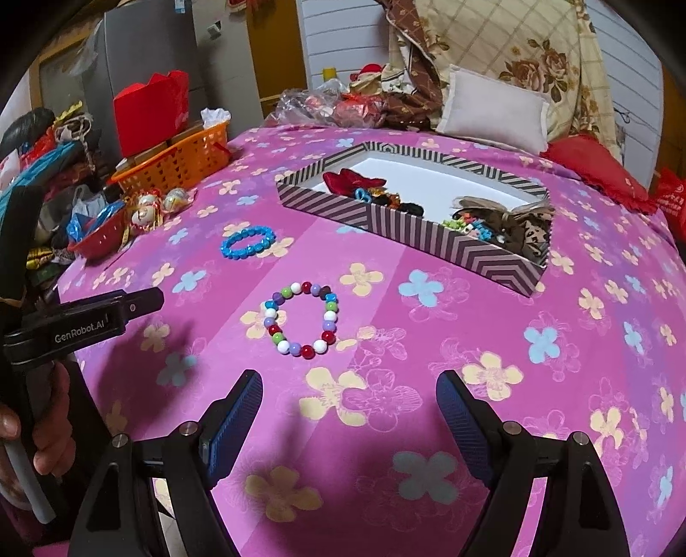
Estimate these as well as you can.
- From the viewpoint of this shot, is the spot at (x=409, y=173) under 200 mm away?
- No.
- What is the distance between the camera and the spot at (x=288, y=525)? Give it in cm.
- About 10.8 cm.
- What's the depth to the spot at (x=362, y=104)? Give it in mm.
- About 774 mm.
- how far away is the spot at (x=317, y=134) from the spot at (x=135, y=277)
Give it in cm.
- About 65.5 cm.
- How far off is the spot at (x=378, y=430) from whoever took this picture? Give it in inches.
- About 5.8 in.
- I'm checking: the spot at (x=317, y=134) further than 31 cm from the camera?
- Yes.
